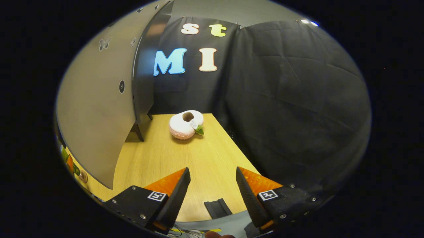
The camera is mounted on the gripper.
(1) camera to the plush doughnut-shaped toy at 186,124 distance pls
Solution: 43.9 centimetres
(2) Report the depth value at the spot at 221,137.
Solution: 52.9 centimetres
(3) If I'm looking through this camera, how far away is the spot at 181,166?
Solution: 34.2 centimetres
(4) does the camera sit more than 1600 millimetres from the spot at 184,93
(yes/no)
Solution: No
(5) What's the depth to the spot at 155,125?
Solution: 56.0 centimetres
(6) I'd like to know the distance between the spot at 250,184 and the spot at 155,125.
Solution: 60.1 centimetres
